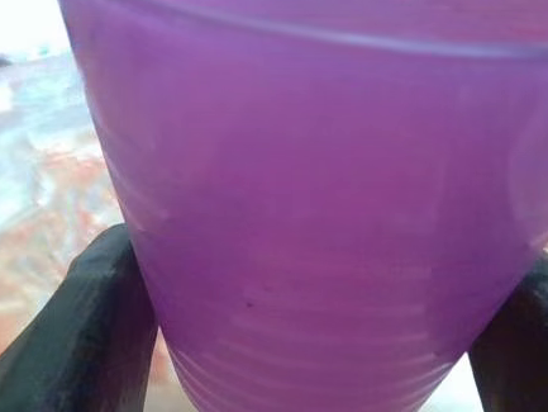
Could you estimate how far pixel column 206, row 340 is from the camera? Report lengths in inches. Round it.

3 inches.

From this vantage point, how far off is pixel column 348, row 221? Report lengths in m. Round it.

0.05 metres.

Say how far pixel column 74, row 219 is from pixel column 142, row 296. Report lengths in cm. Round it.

21 centimetres.

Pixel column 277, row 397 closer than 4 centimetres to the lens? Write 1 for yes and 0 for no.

0

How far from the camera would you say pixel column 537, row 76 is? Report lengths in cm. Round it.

4 centimetres.

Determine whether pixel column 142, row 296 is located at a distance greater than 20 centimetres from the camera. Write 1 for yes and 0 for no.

0

